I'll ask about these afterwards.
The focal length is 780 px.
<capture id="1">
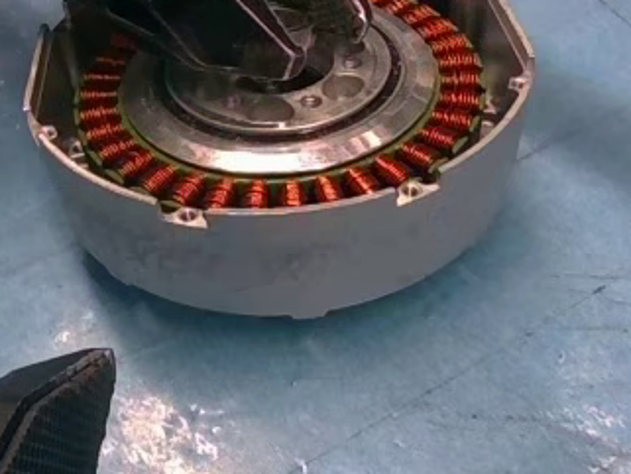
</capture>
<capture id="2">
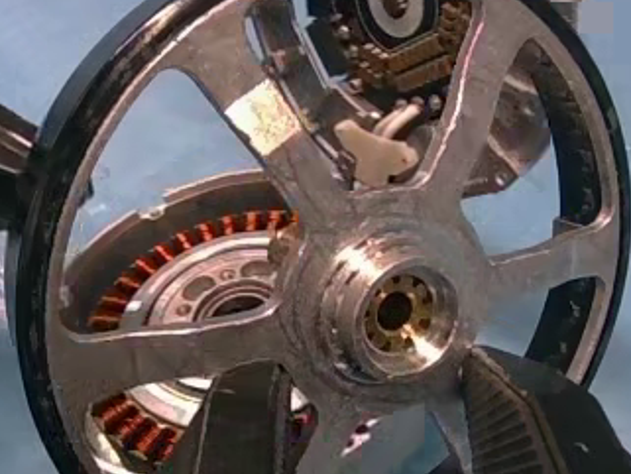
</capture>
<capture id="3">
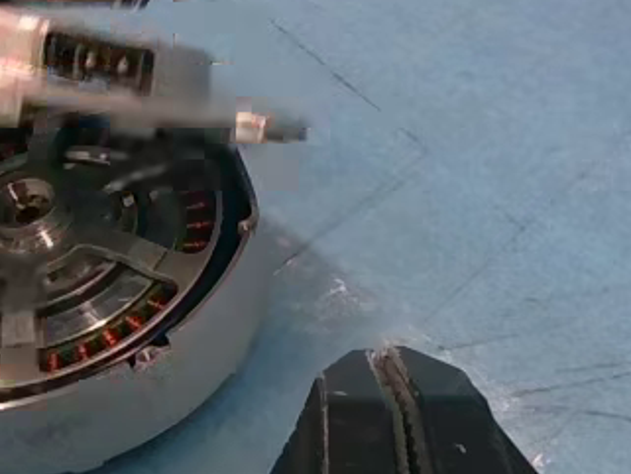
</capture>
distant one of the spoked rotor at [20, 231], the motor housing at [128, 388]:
the spoked rotor
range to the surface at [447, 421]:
7.8 cm
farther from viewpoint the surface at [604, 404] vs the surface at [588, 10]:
the surface at [588, 10]
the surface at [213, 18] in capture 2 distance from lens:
8.8 cm
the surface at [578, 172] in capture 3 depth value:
21.0 cm
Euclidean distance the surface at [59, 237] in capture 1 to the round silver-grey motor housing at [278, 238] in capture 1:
6.3 cm
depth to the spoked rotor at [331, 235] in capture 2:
9.5 cm
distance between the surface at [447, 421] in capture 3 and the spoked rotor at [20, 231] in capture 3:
11.4 cm
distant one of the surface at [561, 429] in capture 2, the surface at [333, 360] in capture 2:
the surface at [333, 360] in capture 2
